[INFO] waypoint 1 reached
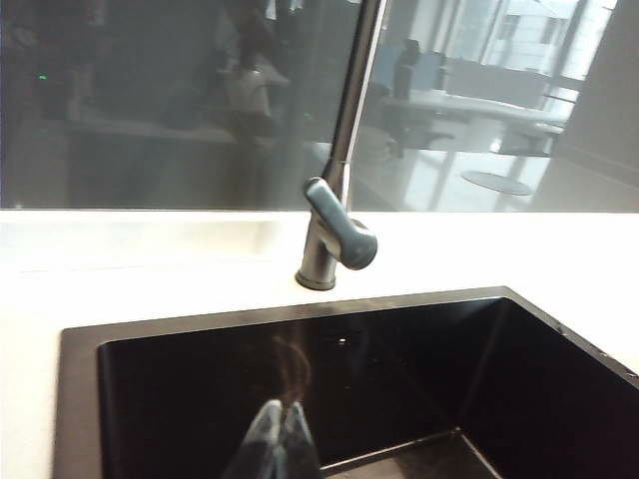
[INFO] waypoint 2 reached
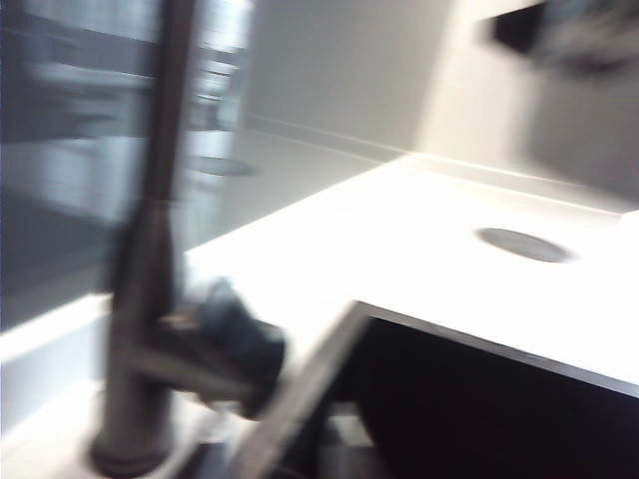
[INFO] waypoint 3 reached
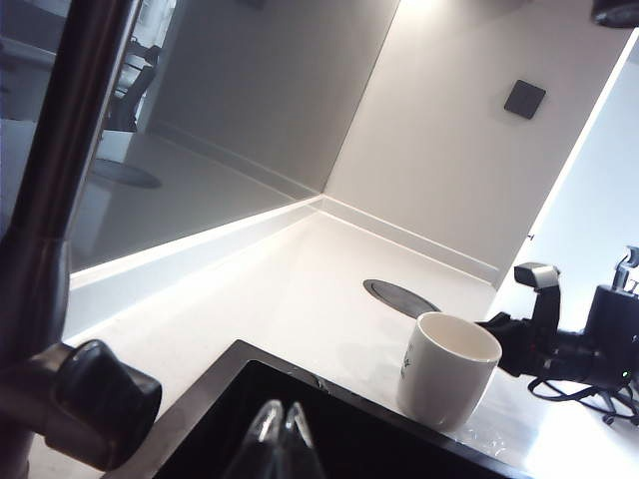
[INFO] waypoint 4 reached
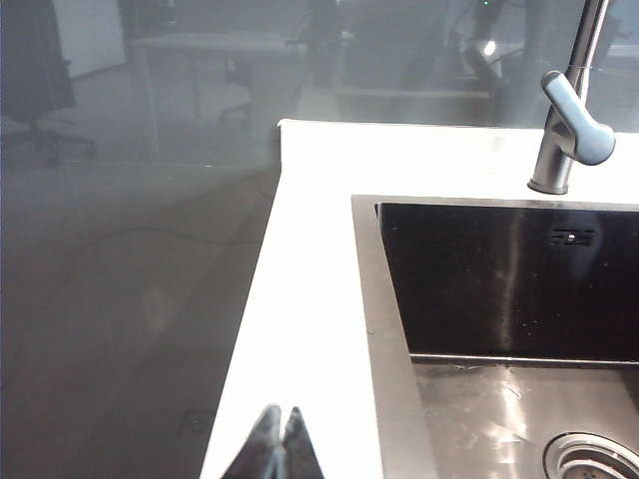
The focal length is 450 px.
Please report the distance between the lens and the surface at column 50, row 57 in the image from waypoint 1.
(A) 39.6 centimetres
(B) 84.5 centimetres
(A) 39.6 centimetres
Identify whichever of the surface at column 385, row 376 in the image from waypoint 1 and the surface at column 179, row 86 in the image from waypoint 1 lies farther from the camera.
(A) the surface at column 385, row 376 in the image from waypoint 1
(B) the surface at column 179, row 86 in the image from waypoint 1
(A) the surface at column 385, row 376 in the image from waypoint 1
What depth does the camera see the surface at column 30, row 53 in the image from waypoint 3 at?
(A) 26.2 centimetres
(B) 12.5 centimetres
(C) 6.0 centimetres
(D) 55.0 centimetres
(A) 26.2 centimetres
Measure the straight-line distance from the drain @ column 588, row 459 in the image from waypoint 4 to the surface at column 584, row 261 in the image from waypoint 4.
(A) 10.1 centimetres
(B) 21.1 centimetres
(B) 21.1 centimetres
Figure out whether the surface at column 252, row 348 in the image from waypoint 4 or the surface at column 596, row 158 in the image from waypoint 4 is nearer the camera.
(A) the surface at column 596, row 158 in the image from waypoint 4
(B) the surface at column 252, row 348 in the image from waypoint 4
(B) the surface at column 252, row 348 in the image from waypoint 4
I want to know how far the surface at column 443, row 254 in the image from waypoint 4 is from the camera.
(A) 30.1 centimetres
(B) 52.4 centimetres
(B) 52.4 centimetres
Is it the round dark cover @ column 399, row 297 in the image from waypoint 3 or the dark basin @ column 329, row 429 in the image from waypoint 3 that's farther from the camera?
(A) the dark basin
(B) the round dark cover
(B) the round dark cover
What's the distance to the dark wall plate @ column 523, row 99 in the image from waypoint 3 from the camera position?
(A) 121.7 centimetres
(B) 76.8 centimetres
(A) 121.7 centimetres
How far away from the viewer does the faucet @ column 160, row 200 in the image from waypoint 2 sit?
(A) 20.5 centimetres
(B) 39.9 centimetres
(A) 20.5 centimetres
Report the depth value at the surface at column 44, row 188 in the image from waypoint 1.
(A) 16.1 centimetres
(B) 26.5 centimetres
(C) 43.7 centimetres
(C) 43.7 centimetres
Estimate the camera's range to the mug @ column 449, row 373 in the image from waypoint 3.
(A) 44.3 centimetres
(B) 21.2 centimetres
(A) 44.3 centimetres
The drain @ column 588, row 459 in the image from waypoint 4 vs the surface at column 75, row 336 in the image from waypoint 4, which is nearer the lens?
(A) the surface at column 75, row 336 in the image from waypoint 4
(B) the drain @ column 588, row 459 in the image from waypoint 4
(B) the drain @ column 588, row 459 in the image from waypoint 4
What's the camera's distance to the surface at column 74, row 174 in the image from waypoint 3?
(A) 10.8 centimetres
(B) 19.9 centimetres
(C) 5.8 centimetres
(B) 19.9 centimetres
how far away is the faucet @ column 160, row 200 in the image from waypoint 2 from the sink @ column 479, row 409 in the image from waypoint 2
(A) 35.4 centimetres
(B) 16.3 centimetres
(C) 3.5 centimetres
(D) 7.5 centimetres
(A) 35.4 centimetres
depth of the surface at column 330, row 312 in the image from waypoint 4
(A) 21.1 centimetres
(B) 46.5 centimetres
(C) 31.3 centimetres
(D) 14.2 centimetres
(C) 31.3 centimetres
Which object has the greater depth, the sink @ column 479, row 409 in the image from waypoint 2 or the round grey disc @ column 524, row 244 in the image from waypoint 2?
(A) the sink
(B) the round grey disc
(B) the round grey disc
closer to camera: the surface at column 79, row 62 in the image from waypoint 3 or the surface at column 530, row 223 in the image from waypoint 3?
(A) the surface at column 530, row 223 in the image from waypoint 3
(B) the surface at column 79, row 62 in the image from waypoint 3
(B) the surface at column 79, row 62 in the image from waypoint 3
